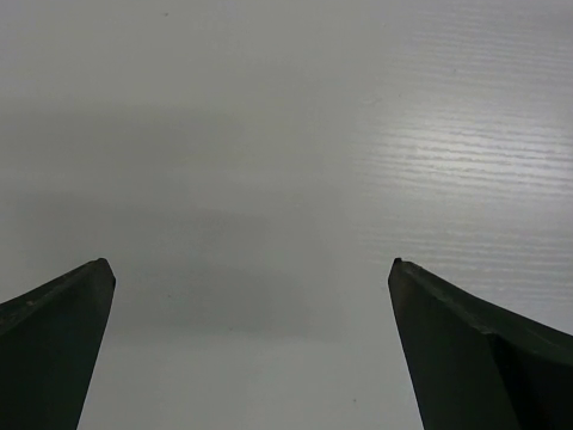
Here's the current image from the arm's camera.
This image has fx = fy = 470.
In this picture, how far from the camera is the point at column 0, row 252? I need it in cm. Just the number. 27.7
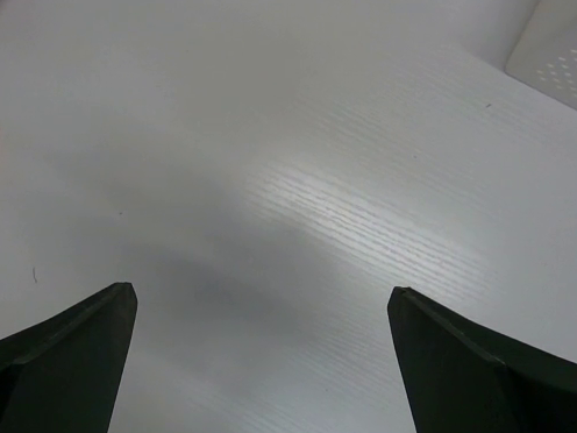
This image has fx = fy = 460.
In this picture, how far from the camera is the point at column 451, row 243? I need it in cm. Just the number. 32.3
